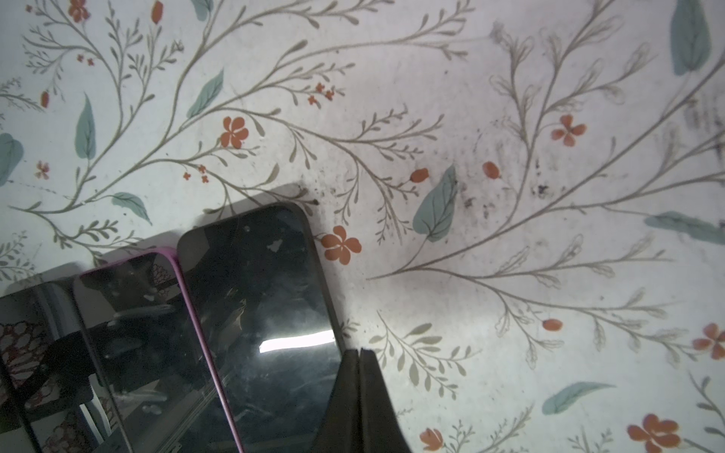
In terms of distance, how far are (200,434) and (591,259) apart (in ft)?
0.699

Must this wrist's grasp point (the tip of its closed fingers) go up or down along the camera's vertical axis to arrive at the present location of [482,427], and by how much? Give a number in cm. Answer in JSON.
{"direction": "down", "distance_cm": 4.6}

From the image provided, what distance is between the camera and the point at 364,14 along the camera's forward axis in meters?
0.113

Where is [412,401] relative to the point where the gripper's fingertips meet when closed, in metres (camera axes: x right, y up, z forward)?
(0.028, -0.036, 0.035)

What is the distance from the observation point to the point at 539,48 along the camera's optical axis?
10.4 centimetres

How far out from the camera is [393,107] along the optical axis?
0.377ft

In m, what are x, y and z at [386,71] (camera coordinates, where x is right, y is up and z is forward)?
(0.012, 0.063, 0.114)

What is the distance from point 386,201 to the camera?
12.0 centimetres

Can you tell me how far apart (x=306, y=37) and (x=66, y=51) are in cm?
13.6

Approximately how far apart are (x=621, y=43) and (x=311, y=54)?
127 millimetres

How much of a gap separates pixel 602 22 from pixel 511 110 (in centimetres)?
4.3

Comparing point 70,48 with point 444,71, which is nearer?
point 444,71

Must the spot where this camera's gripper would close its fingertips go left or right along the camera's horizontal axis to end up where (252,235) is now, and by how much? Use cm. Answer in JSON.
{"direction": "left", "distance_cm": 5.0}

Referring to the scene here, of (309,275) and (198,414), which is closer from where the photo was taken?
(309,275)

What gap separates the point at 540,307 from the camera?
0.115 metres

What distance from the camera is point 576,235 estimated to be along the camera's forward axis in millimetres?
109

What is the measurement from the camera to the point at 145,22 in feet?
0.422

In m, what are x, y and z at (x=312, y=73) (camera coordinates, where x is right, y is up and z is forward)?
(-0.023, 0.064, 0.119)

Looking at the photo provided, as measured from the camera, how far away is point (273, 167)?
0.416ft

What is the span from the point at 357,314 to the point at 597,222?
113mm

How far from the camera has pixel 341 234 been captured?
125 mm

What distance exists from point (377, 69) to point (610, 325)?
14.8cm

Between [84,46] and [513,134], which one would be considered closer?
[513,134]

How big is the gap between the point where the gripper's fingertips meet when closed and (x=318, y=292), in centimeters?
3.6

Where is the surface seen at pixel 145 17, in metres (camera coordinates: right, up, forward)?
(-0.109, 0.096, 0.128)
